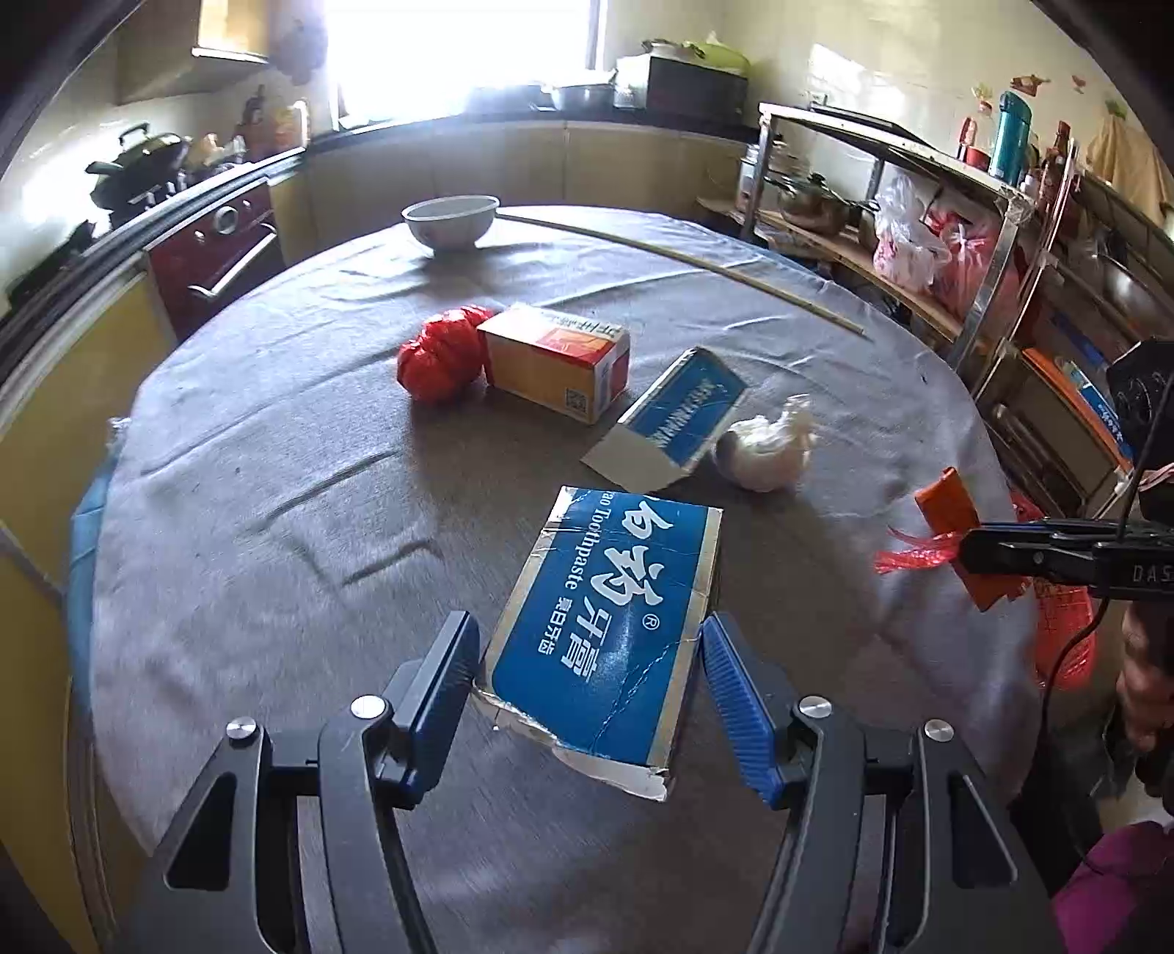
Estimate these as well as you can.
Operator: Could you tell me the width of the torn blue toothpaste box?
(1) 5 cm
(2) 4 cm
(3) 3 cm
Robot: 1
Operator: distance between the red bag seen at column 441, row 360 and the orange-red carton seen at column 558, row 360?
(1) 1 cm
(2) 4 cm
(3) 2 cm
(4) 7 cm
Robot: 4
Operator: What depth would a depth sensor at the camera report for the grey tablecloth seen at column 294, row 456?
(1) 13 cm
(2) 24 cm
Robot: 2
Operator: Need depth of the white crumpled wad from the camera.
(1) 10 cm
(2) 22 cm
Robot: 2
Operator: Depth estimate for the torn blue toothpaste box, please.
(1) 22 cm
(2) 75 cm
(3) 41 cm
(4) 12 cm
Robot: 4
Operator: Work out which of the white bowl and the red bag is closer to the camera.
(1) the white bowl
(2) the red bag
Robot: 2
